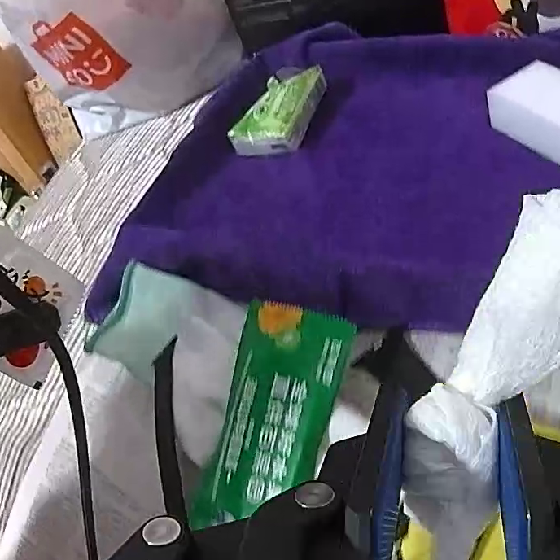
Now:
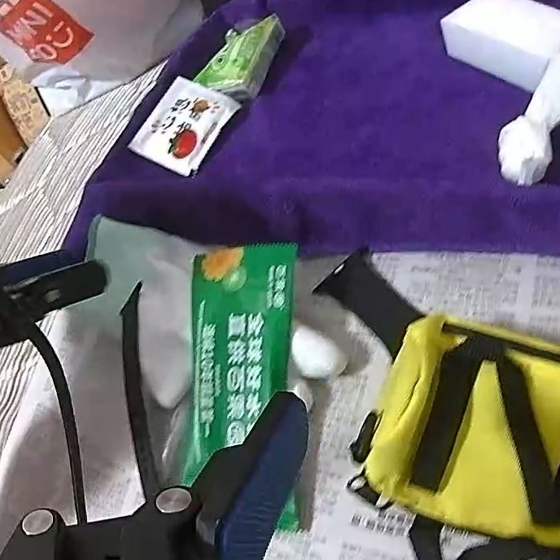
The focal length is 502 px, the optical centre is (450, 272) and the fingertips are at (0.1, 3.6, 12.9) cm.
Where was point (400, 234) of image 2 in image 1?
[442, 314]
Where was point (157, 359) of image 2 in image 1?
[189, 413]
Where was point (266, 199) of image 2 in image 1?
[309, 262]
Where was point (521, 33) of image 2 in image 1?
out of view
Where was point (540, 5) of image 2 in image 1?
out of view
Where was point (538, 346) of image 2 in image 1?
out of view
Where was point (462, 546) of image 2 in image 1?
out of view
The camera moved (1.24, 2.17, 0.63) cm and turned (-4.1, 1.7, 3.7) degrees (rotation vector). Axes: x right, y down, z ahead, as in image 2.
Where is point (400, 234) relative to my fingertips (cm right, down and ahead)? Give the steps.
Same point in image 1: (442, 314)
Lens distortion: small
Corrected for the turn = (442, 314) rotated by (4.1, -1.7, -3.7) degrees = (429, 279)
Shift in y = 279 − 234 = 45 px
Pixels from centre = 279 − 272 = 7 px
Depth = (focal length × move down − pixels from centre × move ahead) ÷ shift = (502 × 2.17 − 7 × 0.63) ÷ 45 = (1089.34 − 4.41) ÷ 45 = 1084.93 ÷ 45 = 24.1 cm
Right of the camera = (x − centre x) × depth ÷ focal length = (400 − 450) × 24.1 ÷ 502 = -2.4 cm
Down from the camera = (y − centre y) × depth ÷ focal length = (234 − 272) × 24.1 ÷ 502 = -1.8 cm
Offset = (right, down, depth) − fingertips = (-2.4, -1.8, 24.1) − (0.1, 3.6, 12.9) = (-2.5, -5.4, 11.2) cm
Between the fingers? no
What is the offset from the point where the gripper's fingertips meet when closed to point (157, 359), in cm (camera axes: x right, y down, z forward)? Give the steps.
Same point in image 1: (189, 413)
Lens distortion: too large to triangulate
Estimated depth ≈ 20.9 cm
Right of the camera ≈ -14.1 cm
Down from the camera ≈ 4.2 cm
Offset = (right, down, depth) − fingertips = (-14.1, 4.2, 20.9) − (0.1, 3.6, 12.9) = (-14.2, 0.6, 8.0) cm
Between the fingers? no
